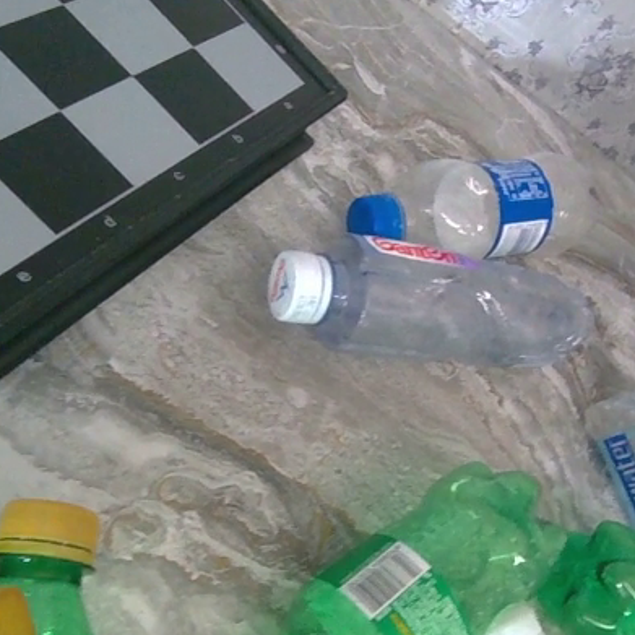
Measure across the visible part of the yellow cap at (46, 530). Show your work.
Actual size ≈ 1.6 cm
Edge pixels: (43, 554), (50, 500)
Apparent size = √((50 − 43)² + (554 − 500)²) = 54 px
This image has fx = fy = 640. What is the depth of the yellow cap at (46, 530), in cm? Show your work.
Depth = focal length × actual size / apparent size = 640 × 1.6 / 54 = 19.0 cm
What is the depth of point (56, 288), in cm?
21.9
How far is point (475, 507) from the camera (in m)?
0.256
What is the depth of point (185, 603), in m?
0.243
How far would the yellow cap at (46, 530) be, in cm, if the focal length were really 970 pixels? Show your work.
Depth = focal length × actual size / apparent size = 970 × 1.6 / 54 = 28.7 cm
